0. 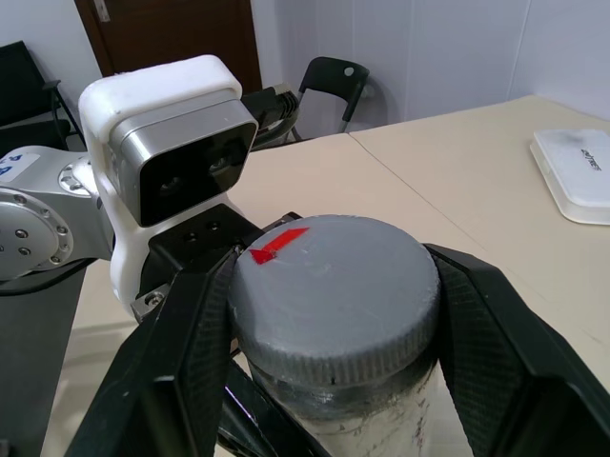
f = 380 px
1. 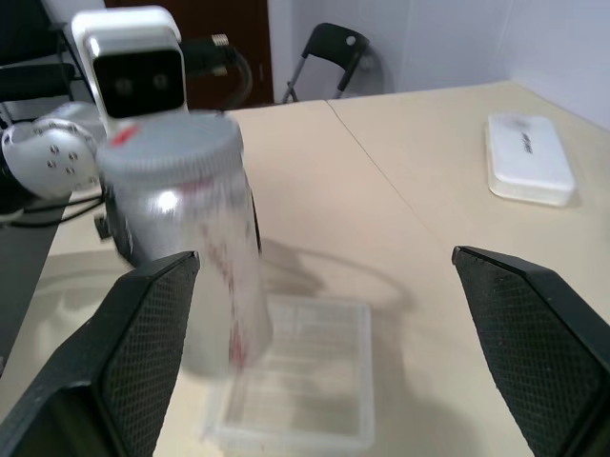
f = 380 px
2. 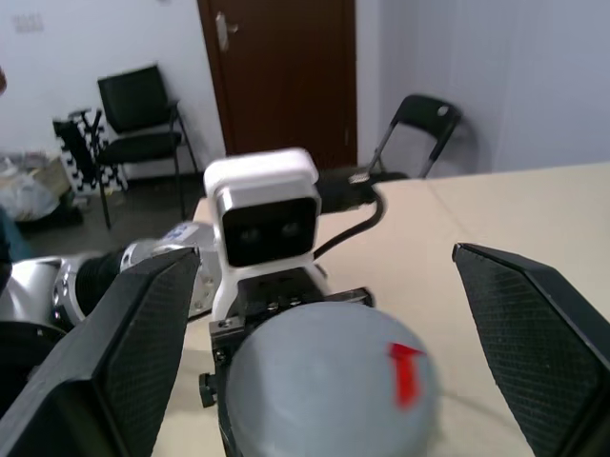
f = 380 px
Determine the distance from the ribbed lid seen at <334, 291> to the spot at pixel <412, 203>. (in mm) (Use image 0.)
390 mm.

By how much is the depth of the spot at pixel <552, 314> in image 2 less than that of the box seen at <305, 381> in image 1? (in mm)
208 mm.

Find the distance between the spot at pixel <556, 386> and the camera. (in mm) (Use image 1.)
65 mm.

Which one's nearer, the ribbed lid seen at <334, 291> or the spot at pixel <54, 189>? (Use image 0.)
The ribbed lid seen at <334, 291>.

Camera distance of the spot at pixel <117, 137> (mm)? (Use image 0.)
102 mm.

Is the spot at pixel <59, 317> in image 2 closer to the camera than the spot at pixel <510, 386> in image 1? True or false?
False.

